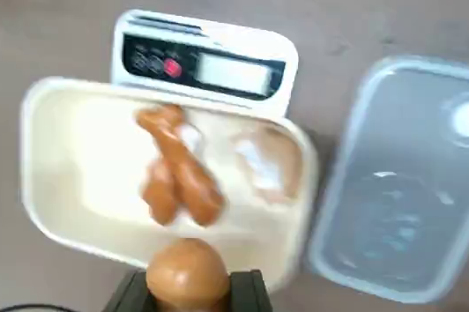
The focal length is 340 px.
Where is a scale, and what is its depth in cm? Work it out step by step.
Position in the image: (224, 63)
Opposite edges: (114, 41), (295, 78)
Size in the image = √((295 − 114)² + (78 − 41)²) = 185 px
True size ≈ 15.1 cm
Distance = focal length × true size ÷ size in the image = 340 × 15.1 ÷ 185 = 27.8 cm
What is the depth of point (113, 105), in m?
0.27
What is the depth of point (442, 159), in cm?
25.7
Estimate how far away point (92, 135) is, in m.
0.28
